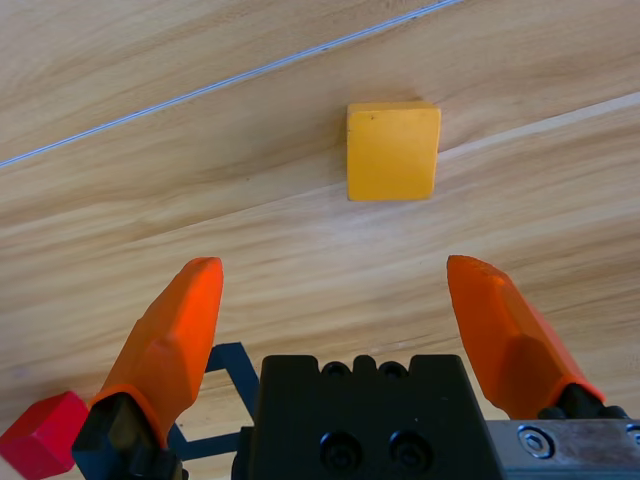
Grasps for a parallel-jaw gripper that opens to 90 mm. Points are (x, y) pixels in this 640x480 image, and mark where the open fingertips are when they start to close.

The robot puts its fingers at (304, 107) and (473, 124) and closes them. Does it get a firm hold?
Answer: Yes

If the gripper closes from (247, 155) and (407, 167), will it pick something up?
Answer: No

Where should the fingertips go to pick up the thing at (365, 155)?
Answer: [[326, 144], [446, 144]]

